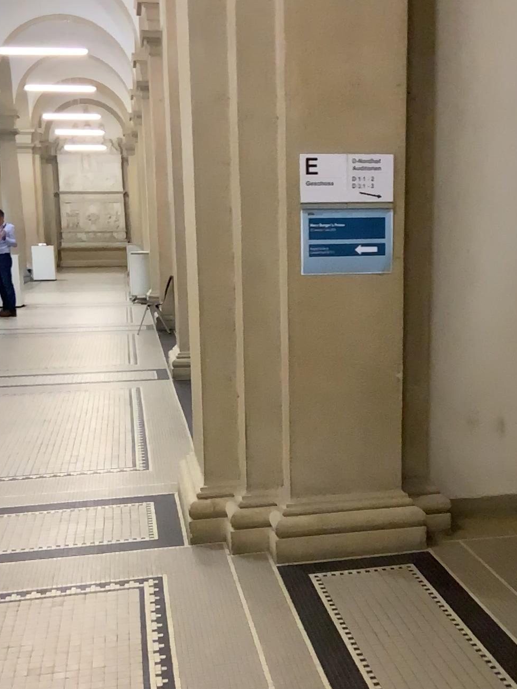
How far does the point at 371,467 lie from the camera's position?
12.8 ft

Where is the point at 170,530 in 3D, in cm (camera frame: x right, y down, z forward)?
(-44, 92, 416)

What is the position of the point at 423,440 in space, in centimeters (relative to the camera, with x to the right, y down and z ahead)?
(84, 49, 421)

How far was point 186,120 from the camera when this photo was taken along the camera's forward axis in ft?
13.0

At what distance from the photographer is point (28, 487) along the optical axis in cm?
486

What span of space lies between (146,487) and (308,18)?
2659 mm

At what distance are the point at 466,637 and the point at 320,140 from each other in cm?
212

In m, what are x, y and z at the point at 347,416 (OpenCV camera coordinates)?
(0.41, 0.33, 3.84)

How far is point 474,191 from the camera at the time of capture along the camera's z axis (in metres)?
4.09

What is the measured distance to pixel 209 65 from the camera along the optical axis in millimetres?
3861

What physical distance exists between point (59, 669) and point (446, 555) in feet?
5.91

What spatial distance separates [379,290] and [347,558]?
1226 mm

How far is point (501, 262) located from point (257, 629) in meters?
2.18

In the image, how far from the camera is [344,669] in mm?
2835

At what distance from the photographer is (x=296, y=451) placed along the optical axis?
12.7ft

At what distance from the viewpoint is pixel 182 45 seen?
3917 mm

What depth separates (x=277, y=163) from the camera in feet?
12.3

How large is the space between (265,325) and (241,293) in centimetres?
19
